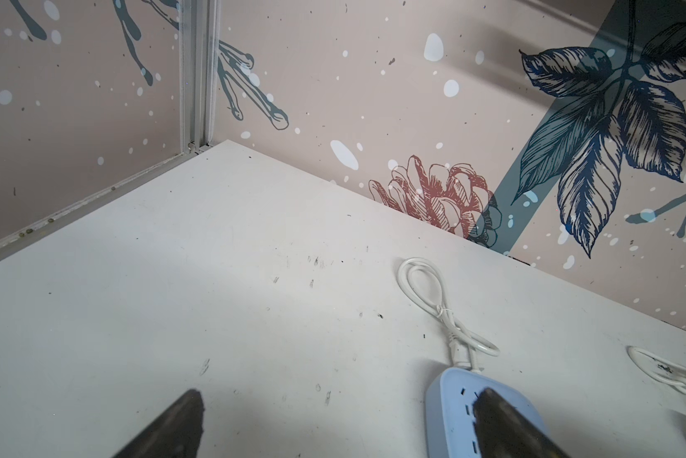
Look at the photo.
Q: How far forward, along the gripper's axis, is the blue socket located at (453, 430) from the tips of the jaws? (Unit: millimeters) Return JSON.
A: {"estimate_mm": 65}
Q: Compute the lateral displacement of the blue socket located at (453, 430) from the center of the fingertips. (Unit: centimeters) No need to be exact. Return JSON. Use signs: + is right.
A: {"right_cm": 9}
